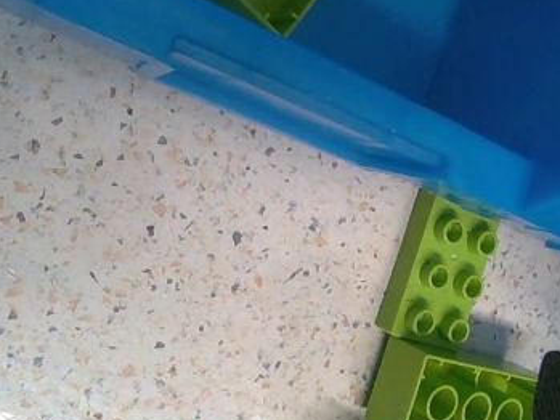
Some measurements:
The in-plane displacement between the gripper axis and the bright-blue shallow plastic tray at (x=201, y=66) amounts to 0.8 cm to the left and 3.1 cm up.
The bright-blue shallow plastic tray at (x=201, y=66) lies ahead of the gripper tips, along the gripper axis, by 5.6 cm.
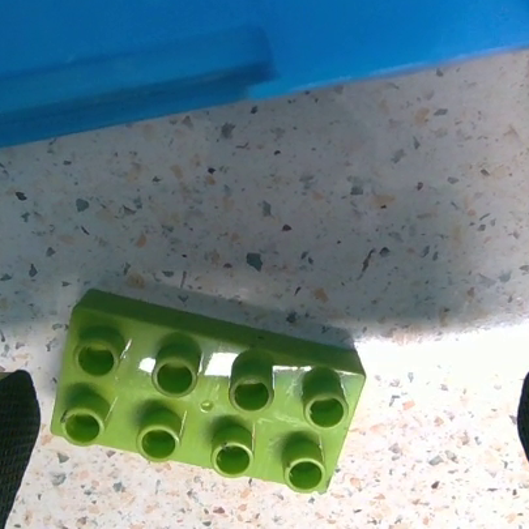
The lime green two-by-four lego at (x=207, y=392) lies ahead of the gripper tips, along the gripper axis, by 1.3 cm.
